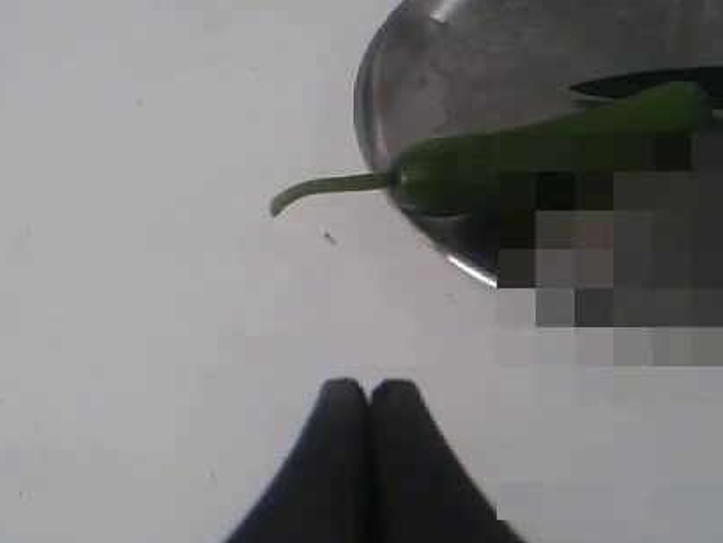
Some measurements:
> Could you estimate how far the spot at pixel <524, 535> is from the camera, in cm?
22.9
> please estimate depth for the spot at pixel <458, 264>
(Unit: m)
0.290
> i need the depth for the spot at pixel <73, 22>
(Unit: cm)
44.8
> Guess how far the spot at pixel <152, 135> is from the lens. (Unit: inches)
14.5
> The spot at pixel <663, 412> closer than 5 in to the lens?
no
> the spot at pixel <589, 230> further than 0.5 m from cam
no
